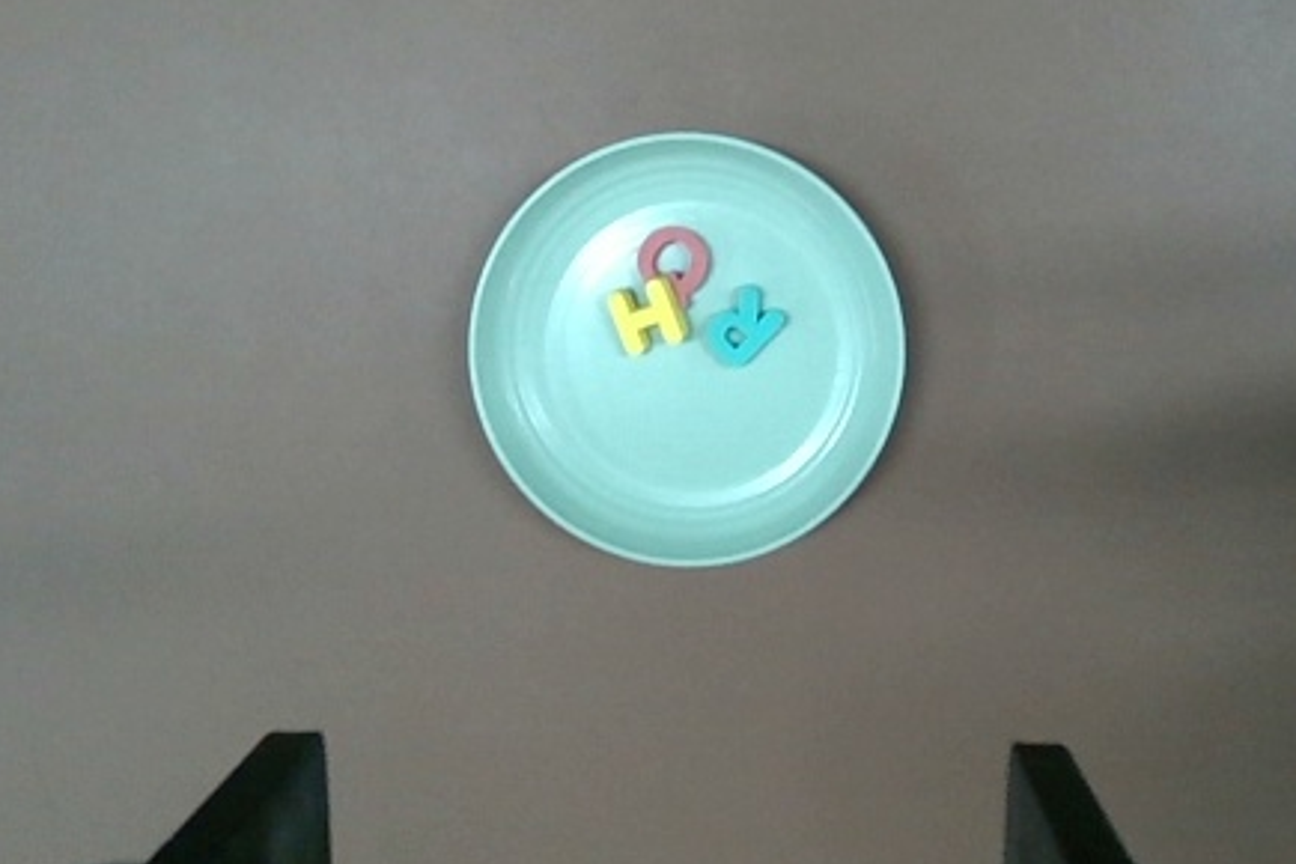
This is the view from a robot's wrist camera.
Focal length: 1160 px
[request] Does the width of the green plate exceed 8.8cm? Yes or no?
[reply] Yes.
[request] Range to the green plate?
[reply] 55.4cm.
